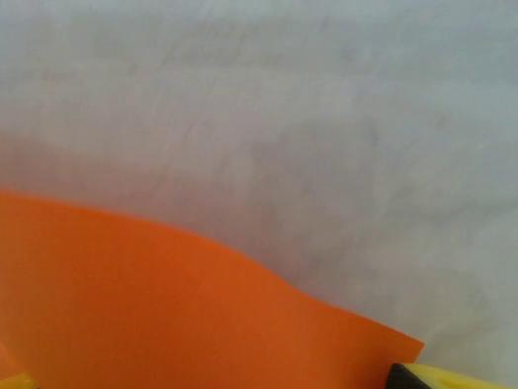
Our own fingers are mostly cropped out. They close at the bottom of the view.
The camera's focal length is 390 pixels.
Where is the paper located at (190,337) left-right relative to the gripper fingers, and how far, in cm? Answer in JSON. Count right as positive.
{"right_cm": -0.9}
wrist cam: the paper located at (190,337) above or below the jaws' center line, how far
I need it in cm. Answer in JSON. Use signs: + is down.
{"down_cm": -1.4}
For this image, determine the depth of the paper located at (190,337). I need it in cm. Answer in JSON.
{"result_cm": 8.7}
